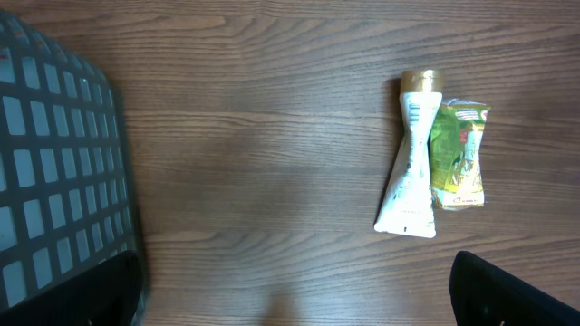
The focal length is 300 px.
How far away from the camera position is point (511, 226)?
15.89 inches

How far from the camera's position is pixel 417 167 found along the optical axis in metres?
0.356

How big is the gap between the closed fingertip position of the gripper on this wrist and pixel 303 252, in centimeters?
32.3

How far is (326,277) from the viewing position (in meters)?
0.408

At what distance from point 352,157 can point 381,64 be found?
0.127m

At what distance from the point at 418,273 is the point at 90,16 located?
56.1cm

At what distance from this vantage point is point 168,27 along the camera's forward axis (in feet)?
1.254

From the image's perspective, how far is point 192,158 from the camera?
1.297 ft

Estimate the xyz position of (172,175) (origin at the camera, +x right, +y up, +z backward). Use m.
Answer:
(-0.161, -0.015, -0.397)

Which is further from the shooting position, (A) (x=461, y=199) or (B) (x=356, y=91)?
(B) (x=356, y=91)

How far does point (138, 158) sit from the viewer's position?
0.395 m

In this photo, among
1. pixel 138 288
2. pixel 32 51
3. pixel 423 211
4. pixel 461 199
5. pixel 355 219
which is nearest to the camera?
pixel 138 288

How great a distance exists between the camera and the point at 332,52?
385 mm

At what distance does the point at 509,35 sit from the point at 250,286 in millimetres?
485

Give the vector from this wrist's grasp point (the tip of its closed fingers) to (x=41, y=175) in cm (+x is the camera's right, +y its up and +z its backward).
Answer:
(-18.9, 2.5, -12.5)

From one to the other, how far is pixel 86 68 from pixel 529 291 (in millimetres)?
384

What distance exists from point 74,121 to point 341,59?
1.005 ft

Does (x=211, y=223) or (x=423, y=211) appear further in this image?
(x=211, y=223)

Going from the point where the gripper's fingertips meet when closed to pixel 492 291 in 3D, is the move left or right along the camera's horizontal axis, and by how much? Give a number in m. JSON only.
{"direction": "right", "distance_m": 0.051}

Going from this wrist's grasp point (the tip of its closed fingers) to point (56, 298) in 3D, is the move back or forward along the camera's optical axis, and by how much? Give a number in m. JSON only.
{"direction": "back", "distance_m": 0.032}

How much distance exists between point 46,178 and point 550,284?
605 millimetres

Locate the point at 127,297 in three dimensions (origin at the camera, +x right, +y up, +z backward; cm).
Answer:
(-4.8, -3.9, -8.5)

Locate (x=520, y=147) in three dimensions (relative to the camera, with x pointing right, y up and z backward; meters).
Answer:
(0.311, 0.023, -0.395)

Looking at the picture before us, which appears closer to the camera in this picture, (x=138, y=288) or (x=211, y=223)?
(x=138, y=288)

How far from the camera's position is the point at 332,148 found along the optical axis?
0.395 m

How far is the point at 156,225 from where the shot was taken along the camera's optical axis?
0.403 metres

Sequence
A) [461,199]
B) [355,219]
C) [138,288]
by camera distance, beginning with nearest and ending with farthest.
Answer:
[138,288], [461,199], [355,219]
